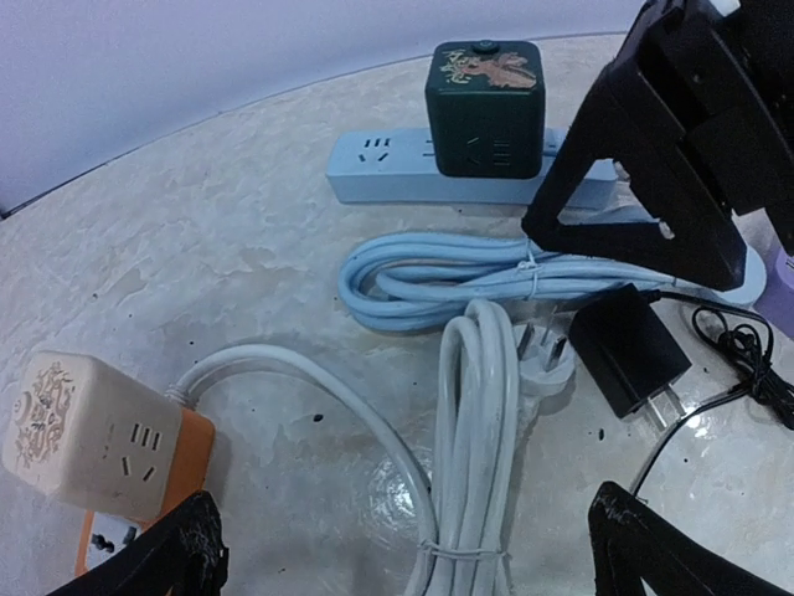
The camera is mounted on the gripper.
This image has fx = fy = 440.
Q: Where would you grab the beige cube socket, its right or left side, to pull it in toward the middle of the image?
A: Right
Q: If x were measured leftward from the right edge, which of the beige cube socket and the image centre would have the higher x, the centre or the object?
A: The object
